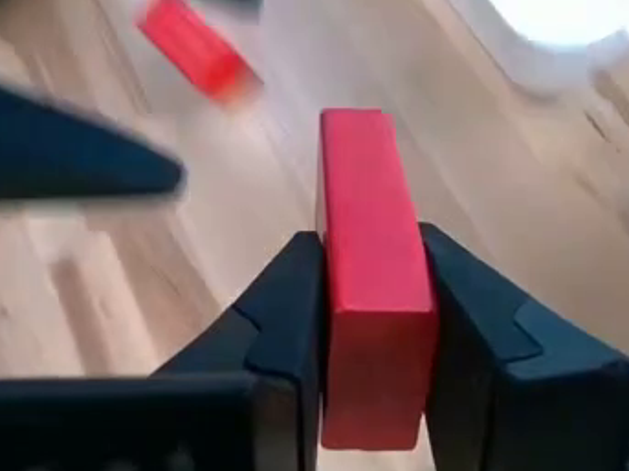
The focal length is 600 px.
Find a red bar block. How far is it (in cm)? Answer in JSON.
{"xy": [369, 233], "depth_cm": 9.3}
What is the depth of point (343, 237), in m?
0.09
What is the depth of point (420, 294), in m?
0.08
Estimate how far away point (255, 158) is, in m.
0.33
